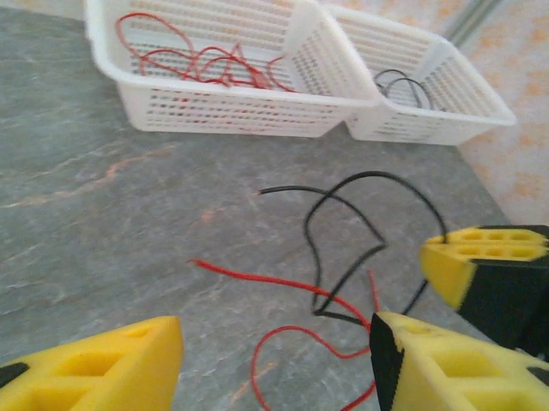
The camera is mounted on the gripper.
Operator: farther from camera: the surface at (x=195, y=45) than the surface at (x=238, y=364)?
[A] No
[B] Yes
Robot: [B] Yes
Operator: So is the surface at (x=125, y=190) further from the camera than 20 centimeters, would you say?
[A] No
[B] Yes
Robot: [B] Yes
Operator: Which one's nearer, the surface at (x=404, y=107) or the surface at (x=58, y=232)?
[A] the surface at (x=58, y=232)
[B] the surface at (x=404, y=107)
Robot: [A] the surface at (x=58, y=232)
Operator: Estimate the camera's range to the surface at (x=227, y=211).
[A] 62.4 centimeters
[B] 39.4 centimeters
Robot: [B] 39.4 centimeters
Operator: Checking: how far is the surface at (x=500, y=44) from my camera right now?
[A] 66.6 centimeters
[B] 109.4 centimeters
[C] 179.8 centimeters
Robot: [A] 66.6 centimeters
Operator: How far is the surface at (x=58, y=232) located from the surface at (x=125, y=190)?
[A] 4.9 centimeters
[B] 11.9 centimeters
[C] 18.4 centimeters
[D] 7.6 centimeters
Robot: [D] 7.6 centimeters
